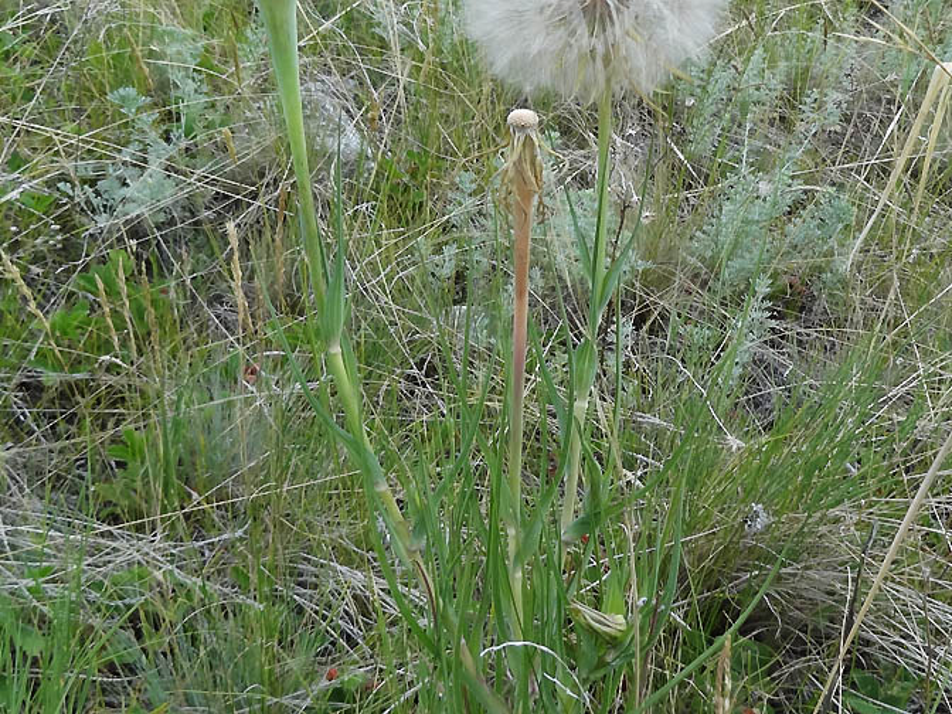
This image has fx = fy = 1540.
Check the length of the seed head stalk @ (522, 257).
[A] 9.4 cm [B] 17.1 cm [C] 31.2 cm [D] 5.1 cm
B
